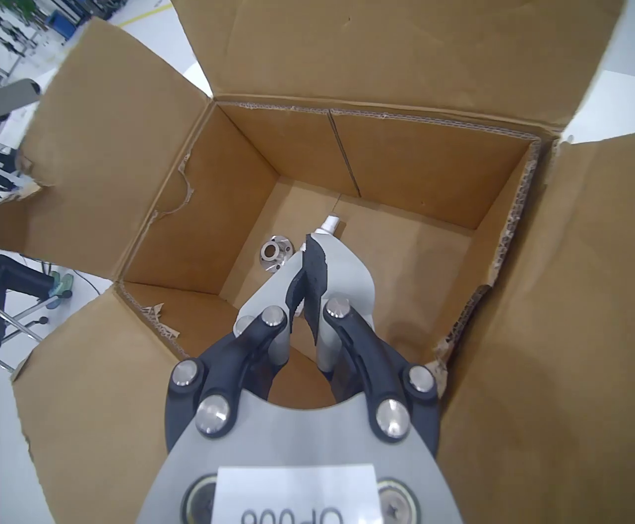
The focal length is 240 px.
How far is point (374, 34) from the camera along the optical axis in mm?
132

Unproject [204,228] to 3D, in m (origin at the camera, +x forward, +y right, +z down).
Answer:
(0.305, -0.139, -0.037)

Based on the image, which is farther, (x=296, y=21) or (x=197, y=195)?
(x=197, y=195)

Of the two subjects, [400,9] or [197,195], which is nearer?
[400,9]

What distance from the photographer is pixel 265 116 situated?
9.22 inches

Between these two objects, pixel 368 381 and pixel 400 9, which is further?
pixel 400 9

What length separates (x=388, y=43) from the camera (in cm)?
13.2

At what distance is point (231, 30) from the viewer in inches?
6.99

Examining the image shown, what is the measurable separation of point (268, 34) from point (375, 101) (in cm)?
9.6

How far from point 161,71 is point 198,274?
231mm

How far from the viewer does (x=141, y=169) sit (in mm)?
228

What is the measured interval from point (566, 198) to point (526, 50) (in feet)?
0.241

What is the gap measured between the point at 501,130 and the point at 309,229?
0.794 ft

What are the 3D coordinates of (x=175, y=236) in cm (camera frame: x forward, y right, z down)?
(27.6, -16.0, -2.4)

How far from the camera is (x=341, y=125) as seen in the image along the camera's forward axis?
0.197 meters

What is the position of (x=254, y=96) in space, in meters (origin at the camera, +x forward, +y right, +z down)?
(0.219, -0.054, -0.153)

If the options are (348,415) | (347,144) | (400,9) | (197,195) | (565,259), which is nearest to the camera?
(348,415)

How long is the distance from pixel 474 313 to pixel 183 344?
0.703 ft

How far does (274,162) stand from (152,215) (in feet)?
0.566

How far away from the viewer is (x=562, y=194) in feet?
0.344

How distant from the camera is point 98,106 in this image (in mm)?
187

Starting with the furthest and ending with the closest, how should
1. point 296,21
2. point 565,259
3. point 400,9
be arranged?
1. point 296,21
2. point 400,9
3. point 565,259

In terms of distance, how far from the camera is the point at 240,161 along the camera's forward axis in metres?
0.308
